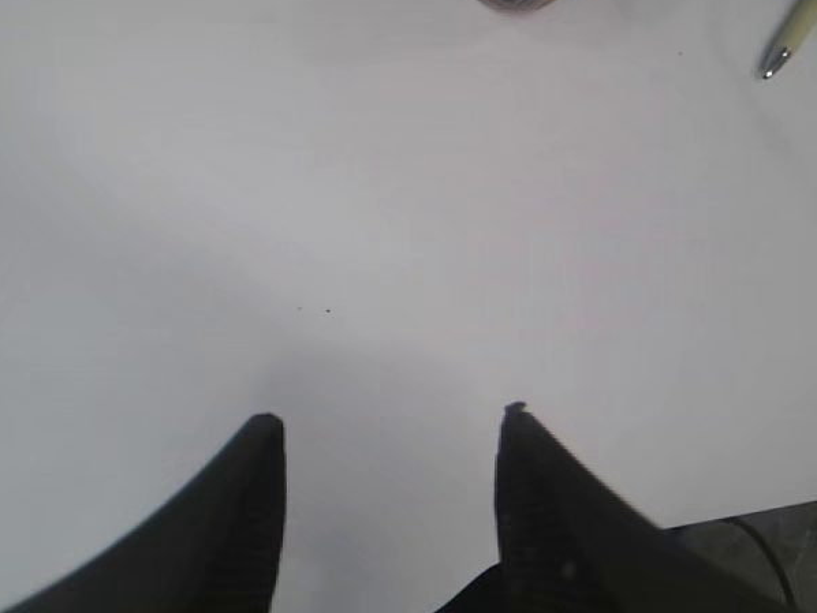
How distant is the pen from the gripper fingertips in centimeters? Return JSON. Answer: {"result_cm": 34.1}
